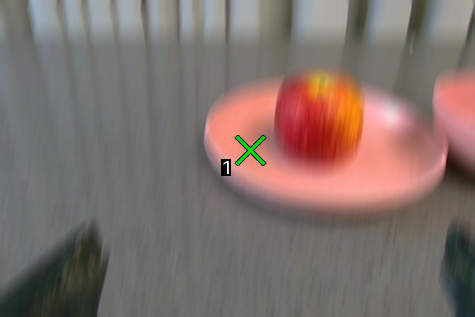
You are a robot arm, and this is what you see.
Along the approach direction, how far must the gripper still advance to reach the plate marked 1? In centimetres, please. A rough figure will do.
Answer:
About 22 centimeters
